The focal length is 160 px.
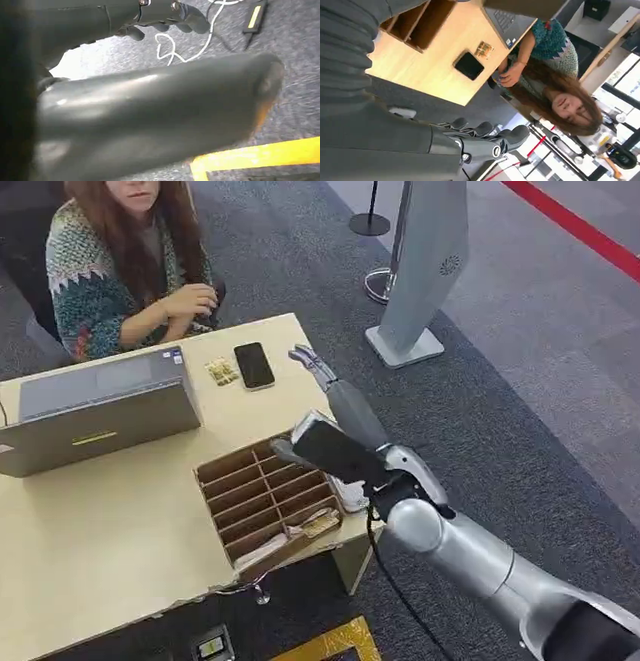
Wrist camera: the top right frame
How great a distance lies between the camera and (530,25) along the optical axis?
71.1 centimetres

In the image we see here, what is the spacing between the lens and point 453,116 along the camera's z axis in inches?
94.81

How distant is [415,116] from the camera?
1.826 metres

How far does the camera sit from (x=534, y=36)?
77.4cm

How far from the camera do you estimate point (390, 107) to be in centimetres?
149.5
